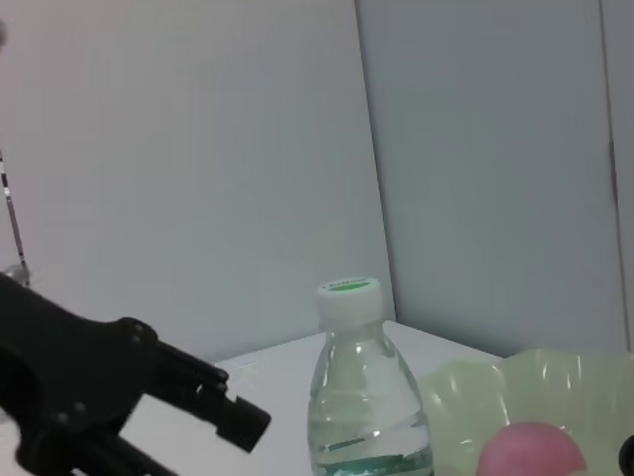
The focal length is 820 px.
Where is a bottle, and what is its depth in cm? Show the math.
Position in the image: (372, 459)
Opposite edges: (308, 433), (426, 418)
Span in pixels = √((426 - 308)² + (433 - 418)²) = 119 px
Actual span ≈ 5.7 cm
Distance from the camera = focal length × actual span / span in pixels = 820 × 5.7 / 119 = 39.3 cm
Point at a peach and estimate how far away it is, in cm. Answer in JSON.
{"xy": [530, 461], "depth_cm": 46.5}
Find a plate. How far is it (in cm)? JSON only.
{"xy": [615, 390], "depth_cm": 58.1}
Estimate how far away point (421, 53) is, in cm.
84.4
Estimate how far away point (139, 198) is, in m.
0.861
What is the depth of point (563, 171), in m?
0.686
